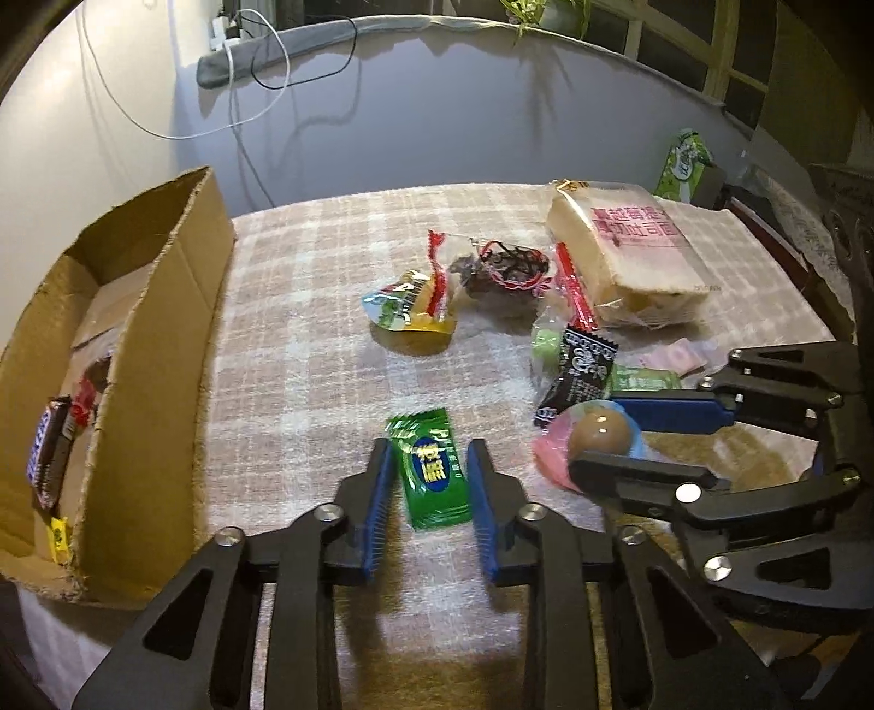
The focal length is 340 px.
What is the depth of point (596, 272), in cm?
16.2
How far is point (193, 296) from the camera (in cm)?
13.5
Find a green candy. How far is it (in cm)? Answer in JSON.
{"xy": [435, 484], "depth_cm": 11.5}
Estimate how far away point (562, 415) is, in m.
0.128
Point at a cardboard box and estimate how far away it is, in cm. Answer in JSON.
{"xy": [174, 247], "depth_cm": 11.4}
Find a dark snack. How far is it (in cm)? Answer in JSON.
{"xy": [587, 356], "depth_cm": 14.2}
